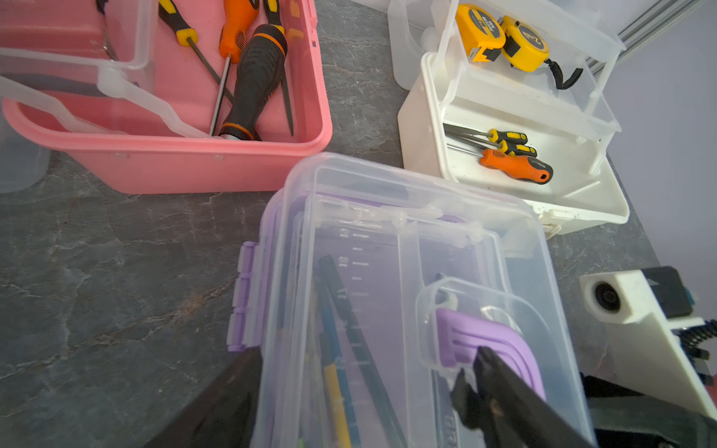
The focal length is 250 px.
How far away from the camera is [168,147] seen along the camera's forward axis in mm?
134

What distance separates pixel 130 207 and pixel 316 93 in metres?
0.15

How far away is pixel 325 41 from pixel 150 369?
0.34 metres

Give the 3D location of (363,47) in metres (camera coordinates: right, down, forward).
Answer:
(0.003, -0.211, 0.328)

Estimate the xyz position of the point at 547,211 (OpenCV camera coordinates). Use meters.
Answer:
(0.177, -0.008, 0.239)

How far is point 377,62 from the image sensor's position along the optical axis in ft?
1.08

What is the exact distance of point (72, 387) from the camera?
142 mm

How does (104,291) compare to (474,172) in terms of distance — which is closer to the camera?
(104,291)

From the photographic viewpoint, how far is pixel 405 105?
0.928ft

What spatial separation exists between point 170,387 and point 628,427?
0.25m

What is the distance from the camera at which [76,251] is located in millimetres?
161

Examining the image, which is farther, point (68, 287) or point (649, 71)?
point (649, 71)

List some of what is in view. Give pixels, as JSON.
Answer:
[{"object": "purple handle", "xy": [486, 340]}]

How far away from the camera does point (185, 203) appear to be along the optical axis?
19.3cm

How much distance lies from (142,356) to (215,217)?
95mm

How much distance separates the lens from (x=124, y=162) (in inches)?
5.62

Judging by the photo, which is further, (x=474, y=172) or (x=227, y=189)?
(x=474, y=172)

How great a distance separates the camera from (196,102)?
21.9 cm
